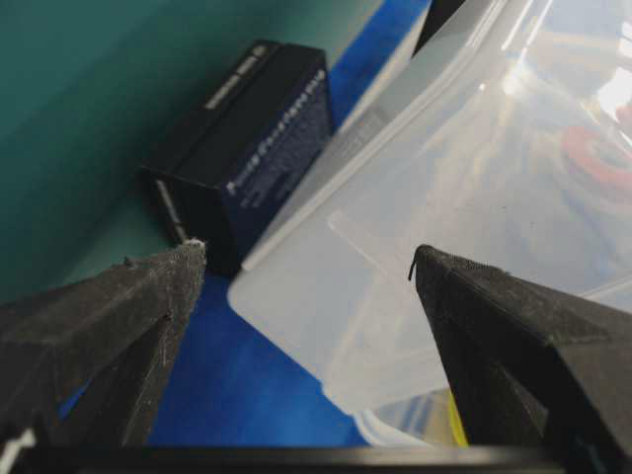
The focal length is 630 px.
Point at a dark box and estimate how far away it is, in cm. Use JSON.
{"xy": [224, 170], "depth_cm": 32.9}
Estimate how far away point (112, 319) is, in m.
0.108
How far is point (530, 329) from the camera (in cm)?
9.8
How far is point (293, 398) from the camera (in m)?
0.354
